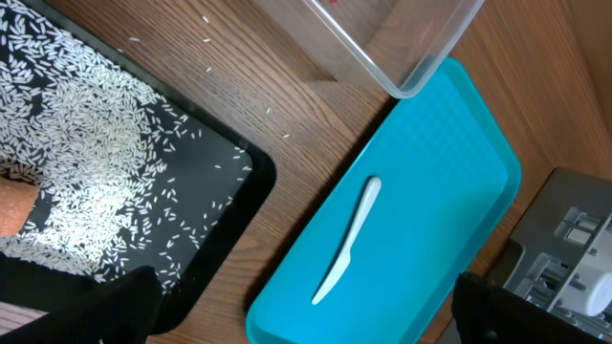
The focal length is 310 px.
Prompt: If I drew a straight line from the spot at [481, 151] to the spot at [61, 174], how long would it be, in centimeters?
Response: Somewhere around 49.8 cm.

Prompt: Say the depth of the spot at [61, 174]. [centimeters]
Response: It's 23.8 cm away.

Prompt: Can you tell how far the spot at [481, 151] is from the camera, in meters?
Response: I'd say 0.456 m.

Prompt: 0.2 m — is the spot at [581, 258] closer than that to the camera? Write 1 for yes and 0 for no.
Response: 0

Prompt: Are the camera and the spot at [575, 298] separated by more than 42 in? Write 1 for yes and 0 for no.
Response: 0

